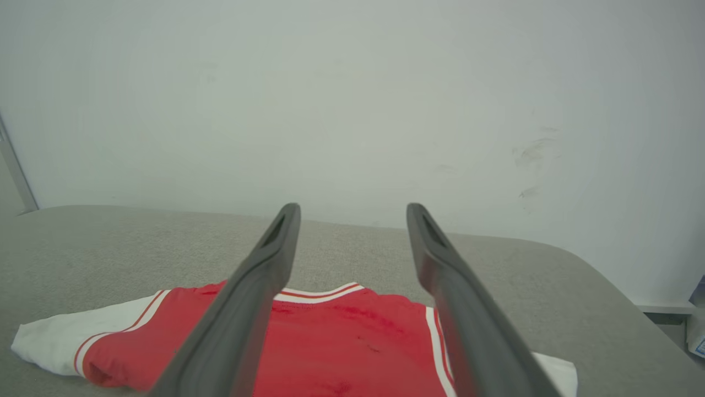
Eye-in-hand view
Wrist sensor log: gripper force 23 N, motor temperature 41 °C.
(1) What depth does the camera see the spot at (302, 101) at? Round it.
Solution: 24 inches
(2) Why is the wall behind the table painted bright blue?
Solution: The wall is not bright blue; it is a pale, whitish grey.
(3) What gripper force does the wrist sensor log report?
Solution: The reported gripper force is 23 N.
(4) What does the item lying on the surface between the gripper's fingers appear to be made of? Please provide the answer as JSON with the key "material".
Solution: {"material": "fabric"}
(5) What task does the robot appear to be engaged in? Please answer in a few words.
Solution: Handling or folding clothing
(6) So how far away from us is the red garment near (341, 341) in this picture? Round it.
Solution: 9 inches
(7) What is the direct line distance between the spot near (109, 236) and the spot at (90, 104)? Round it.
Solution: 19 inches
(8) The spot near (109, 236) — depth? Round it.
Solution: 17 inches
